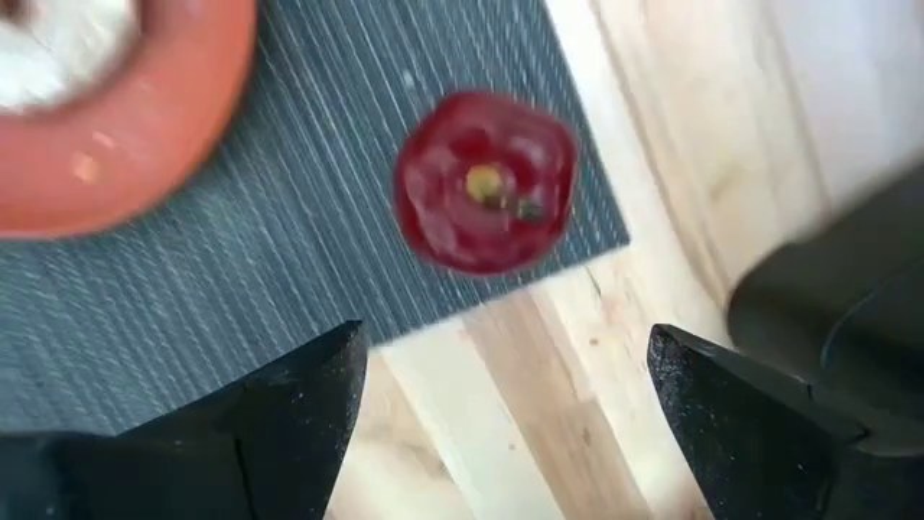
Input: the bagel less than 0.3 metres from the end effector fingertips
(Y/N)
Output: Y.
Input: Does reaching the dark grey placemat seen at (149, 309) mean moving the hand left or right?
Output: Left.
Input: In the direction the gripper is pointing, how far off is the dark grey placemat?
Output: Around 0.101 metres.
